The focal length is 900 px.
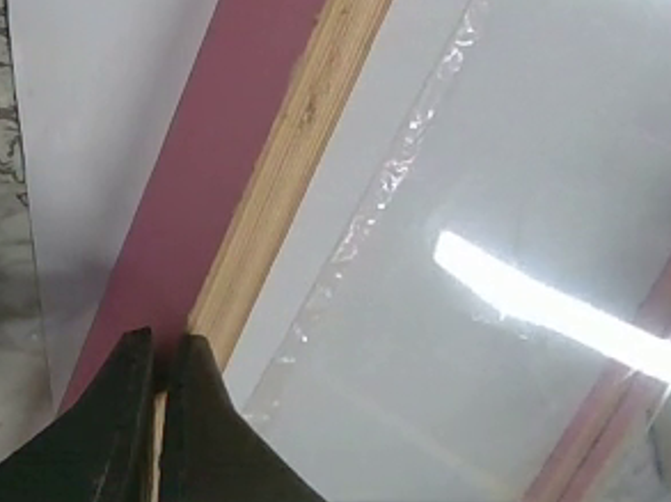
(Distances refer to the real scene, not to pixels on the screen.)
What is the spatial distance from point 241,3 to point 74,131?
33 millimetres

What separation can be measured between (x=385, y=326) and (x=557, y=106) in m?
0.075

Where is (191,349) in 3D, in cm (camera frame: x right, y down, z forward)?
(-2.2, 1.5, 13.3)

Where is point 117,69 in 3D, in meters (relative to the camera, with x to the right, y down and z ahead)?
(-0.033, -0.028, 0.134)

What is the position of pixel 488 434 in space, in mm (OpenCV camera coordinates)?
(54, 65, 332)

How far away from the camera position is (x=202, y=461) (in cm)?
9.0

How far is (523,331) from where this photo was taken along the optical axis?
0.310 m

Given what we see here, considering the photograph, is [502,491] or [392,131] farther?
[502,491]

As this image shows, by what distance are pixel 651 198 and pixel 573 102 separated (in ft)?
0.250

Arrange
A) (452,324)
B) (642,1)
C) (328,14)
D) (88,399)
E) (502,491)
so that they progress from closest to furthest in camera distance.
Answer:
(88,399) → (328,14) → (642,1) → (452,324) → (502,491)

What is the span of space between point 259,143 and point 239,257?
19 millimetres

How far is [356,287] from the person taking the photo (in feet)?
0.752

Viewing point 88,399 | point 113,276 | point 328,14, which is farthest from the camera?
point 113,276

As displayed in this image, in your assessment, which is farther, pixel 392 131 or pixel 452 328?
pixel 452 328

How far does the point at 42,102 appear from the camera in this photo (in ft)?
0.415

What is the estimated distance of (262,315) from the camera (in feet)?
0.681

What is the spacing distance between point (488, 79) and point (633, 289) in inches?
5.83

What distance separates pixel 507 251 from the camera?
0.274 m

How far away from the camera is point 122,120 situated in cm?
14.0

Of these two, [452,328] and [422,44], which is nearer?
[422,44]

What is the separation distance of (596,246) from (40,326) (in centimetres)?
21.2

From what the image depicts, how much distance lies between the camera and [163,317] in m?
0.147

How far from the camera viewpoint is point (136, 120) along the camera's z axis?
14.2cm
